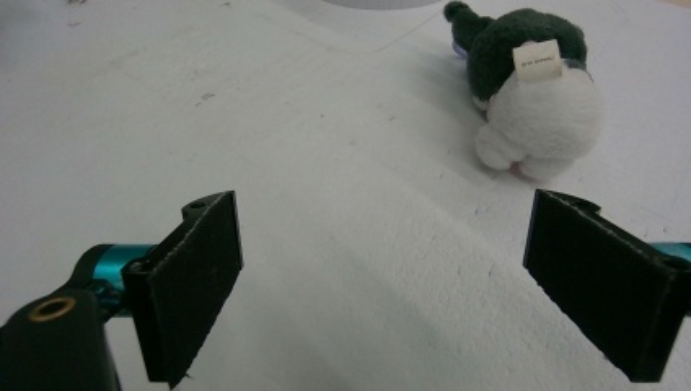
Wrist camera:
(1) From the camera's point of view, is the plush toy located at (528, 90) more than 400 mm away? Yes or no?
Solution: no
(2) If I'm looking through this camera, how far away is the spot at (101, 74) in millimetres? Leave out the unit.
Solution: 263
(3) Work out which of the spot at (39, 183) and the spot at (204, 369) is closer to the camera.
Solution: spot at (204, 369)
